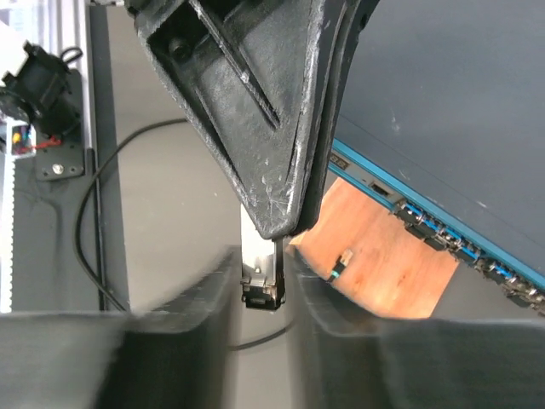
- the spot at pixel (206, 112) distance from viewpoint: 11.4 cm
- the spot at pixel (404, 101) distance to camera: 21.9 cm
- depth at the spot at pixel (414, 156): 21.0 cm
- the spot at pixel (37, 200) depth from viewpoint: 49.8 cm
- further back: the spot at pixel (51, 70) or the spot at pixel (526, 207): the spot at pixel (51, 70)
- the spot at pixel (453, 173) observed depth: 20.9 cm
